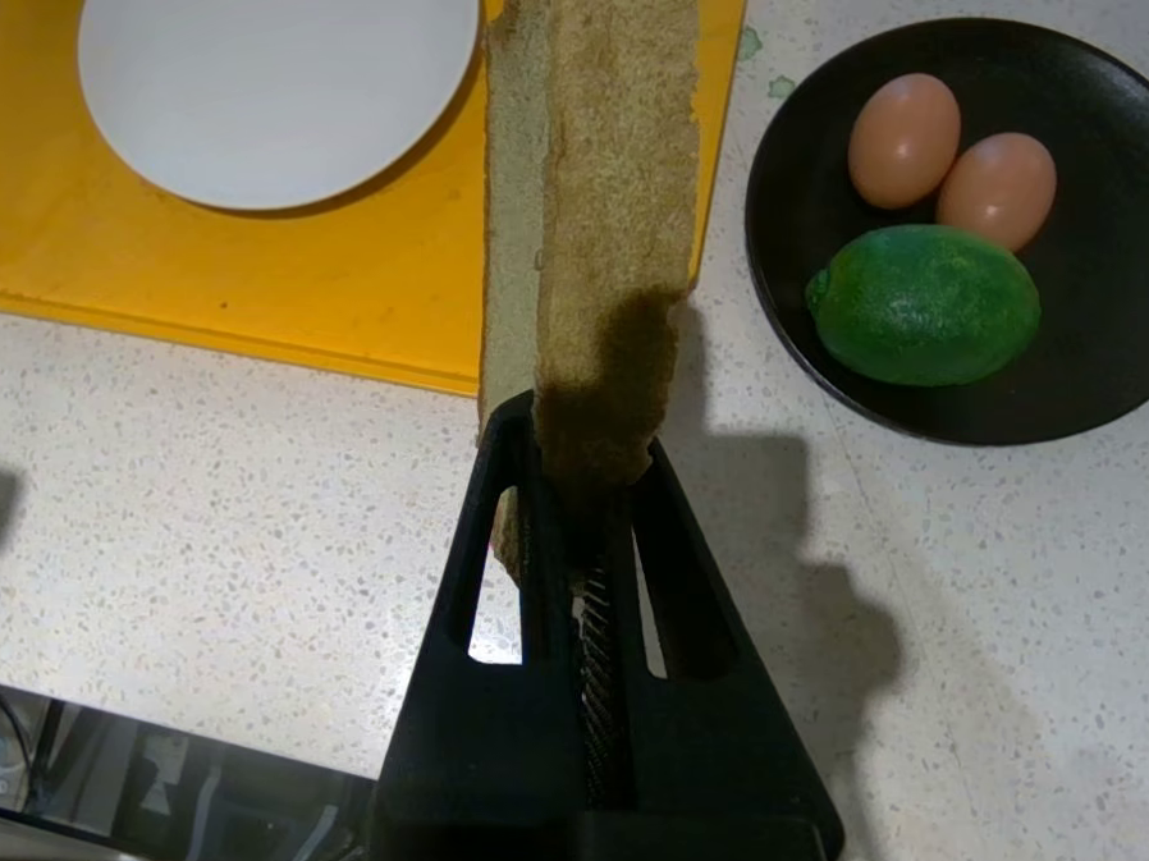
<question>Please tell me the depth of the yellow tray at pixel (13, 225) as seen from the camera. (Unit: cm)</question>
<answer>42.3 cm.</answer>
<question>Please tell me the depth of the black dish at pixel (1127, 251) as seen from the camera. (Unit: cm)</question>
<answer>36.3 cm.</answer>
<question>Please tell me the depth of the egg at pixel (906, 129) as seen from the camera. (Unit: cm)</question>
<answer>34.7 cm.</answer>
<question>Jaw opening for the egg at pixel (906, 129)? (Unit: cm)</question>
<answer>4.3 cm.</answer>
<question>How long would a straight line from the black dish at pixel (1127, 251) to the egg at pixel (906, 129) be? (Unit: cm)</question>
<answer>11.8 cm.</answer>
